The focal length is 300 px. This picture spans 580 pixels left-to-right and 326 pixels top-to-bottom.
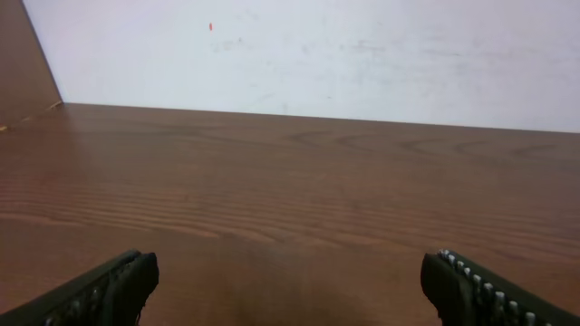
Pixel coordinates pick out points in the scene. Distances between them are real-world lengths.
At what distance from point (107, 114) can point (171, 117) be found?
5.20 inches

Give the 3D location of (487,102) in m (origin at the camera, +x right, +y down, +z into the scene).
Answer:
(0.382, -0.119, 0.573)

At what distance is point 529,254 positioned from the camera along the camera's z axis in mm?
319

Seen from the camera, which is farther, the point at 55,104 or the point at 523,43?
the point at 55,104

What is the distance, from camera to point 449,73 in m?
0.551

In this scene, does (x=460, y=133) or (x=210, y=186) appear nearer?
(x=210, y=186)

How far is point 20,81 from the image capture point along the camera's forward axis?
0.546m

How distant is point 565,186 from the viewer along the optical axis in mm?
432

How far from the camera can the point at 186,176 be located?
0.420 meters

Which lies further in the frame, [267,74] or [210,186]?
[267,74]

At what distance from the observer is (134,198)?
0.375 m

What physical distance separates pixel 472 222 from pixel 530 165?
0.222 metres

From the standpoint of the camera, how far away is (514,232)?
347mm

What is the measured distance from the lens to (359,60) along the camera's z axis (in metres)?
0.550

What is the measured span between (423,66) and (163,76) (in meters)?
0.507

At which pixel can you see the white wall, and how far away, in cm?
[362,54], 54.5 cm

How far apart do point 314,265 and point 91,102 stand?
61.3 centimetres

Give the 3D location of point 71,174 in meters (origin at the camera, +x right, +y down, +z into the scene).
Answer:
(-0.314, 0.016, 0.414)
